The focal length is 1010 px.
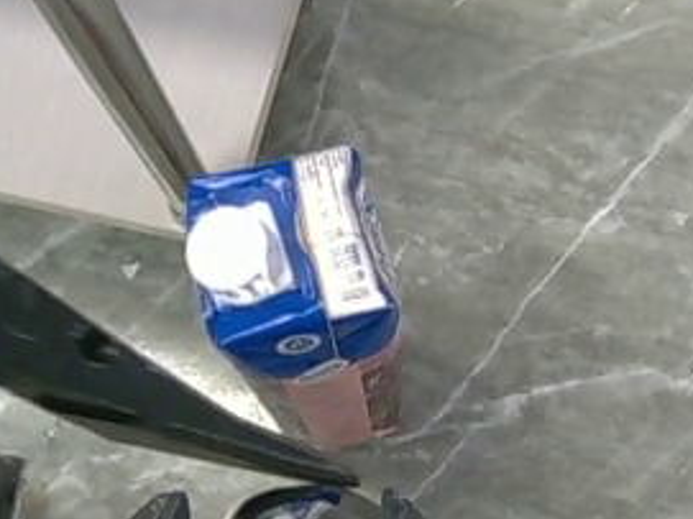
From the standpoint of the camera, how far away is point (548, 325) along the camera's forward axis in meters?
0.567

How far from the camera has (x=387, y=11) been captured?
25.10 inches

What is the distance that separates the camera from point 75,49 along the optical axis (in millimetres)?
369

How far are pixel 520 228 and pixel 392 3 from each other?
0.537 feet

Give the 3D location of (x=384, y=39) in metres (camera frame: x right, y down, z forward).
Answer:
(0.023, -0.131, 0.632)

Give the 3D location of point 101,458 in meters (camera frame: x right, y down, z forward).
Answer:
(-0.140, 0.114, 0.562)

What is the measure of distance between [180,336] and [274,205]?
250 mm

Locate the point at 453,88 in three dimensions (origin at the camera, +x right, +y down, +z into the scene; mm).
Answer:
(63, -100, 618)

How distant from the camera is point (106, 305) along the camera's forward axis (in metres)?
0.591

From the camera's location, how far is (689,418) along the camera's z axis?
0.545 m

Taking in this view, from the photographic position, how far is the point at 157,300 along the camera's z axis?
1.934 ft

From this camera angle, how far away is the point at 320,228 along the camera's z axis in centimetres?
34.8

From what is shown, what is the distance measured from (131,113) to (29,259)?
220 mm

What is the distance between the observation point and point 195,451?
0.779ft

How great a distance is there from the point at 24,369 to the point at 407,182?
0.422 metres

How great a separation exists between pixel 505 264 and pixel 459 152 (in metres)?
0.074

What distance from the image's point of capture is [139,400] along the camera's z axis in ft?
0.715

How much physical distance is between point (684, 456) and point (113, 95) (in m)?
0.349
